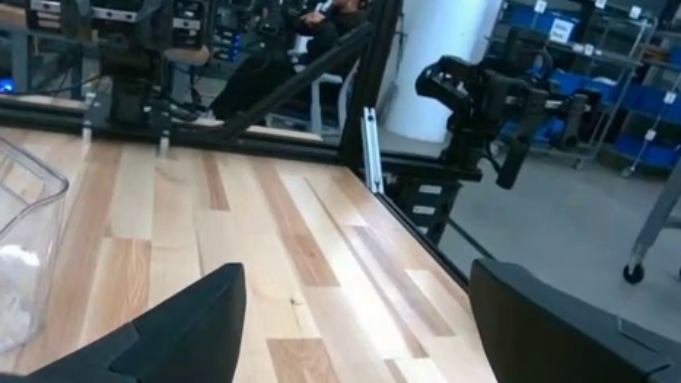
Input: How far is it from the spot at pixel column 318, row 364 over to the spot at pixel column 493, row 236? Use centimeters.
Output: The spot at pixel column 493, row 236 lies at a distance from the spot at pixel column 318, row 364 of about 249.3 cm.
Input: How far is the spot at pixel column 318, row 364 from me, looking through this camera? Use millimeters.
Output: The distance between the lens and the spot at pixel column 318, row 364 is 349 mm.
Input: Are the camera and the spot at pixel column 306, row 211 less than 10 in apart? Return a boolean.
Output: False
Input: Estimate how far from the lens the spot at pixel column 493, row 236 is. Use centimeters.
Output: From the lens, the spot at pixel column 493, row 236 is about 268.4 cm away.
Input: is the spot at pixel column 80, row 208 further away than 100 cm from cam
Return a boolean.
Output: False
